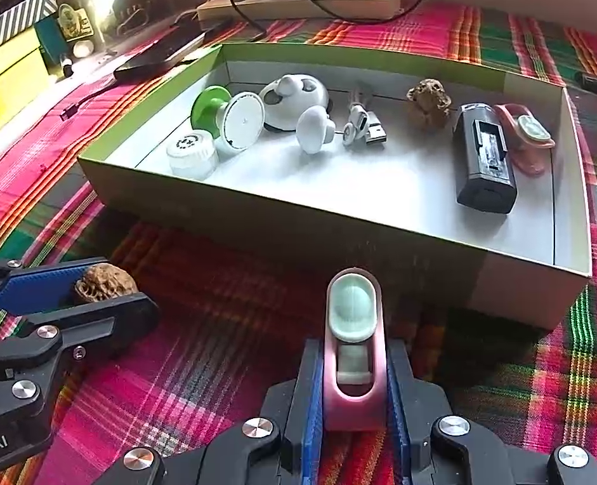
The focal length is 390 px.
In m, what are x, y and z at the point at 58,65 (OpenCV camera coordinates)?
(-0.391, -0.278, 0.490)

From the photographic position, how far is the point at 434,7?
40.1cm

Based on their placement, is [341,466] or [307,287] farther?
[307,287]

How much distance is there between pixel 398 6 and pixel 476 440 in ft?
1.49

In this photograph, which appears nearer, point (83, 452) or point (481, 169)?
point (83, 452)

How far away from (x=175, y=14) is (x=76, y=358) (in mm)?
620

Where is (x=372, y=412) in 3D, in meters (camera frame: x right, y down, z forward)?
(0.019, 0.047, 0.098)

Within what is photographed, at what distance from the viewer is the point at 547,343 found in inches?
4.69

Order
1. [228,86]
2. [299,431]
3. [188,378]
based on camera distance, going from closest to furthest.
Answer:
1. [299,431]
2. [188,378]
3. [228,86]

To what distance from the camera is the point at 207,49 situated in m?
0.37

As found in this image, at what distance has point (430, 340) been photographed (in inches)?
5.16

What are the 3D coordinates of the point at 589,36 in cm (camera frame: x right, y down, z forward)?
(35.7, -27.1, 34.2)

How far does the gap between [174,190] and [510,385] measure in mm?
152

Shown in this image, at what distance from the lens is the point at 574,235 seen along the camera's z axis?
0.12 metres

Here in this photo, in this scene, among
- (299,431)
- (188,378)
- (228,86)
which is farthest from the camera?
(228,86)

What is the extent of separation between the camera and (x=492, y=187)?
6.05 inches

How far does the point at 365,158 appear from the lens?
0.661 feet

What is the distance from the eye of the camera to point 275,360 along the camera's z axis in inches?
5.35

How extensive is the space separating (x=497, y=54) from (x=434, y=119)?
0.583 ft

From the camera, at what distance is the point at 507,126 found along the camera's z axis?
0.18 m

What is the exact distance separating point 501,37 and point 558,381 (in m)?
0.36

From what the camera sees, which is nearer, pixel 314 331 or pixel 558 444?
pixel 558 444

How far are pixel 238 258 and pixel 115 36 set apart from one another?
514 mm
